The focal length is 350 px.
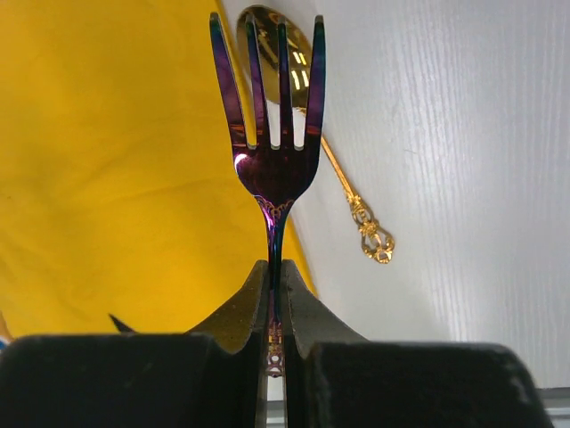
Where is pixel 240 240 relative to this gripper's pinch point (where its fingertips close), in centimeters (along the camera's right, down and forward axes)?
(-3.4, -0.1, 14.4)

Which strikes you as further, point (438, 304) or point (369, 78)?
point (438, 304)

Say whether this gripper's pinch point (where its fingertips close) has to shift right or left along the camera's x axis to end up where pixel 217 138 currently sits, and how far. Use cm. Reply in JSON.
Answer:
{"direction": "left", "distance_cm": 4.5}

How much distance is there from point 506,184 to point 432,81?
9.2 cm

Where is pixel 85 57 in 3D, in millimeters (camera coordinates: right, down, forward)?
(-139, -111, 240)

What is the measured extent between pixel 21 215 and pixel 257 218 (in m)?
0.217

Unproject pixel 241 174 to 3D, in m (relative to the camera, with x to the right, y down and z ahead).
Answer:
(-0.015, -0.015, 0.121)

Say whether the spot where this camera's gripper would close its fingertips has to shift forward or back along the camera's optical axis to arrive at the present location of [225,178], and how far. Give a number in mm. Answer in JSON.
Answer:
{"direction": "forward", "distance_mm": 119}

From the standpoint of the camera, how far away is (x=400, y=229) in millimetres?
272

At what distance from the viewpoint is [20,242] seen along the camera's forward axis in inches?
12.86

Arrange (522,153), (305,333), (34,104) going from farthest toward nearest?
(34,104)
(522,153)
(305,333)

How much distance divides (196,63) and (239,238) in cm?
13.6

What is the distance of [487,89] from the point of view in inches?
8.58

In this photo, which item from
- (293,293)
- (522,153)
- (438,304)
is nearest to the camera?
(293,293)

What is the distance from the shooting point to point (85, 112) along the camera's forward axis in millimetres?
258

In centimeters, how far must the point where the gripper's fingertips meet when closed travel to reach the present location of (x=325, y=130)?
12.8

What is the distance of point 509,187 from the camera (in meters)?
0.245

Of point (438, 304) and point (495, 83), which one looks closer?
point (495, 83)

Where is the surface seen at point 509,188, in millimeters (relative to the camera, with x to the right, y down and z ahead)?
(160, -20, 246)

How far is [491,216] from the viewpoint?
0.257 meters

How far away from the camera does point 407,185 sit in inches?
10.02

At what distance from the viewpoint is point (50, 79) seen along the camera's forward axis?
0.250m

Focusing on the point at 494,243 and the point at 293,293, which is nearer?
the point at 293,293

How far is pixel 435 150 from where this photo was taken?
24.0cm

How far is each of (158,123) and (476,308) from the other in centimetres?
30.0

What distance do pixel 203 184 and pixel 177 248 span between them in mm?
70

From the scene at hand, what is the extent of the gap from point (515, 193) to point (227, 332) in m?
0.250
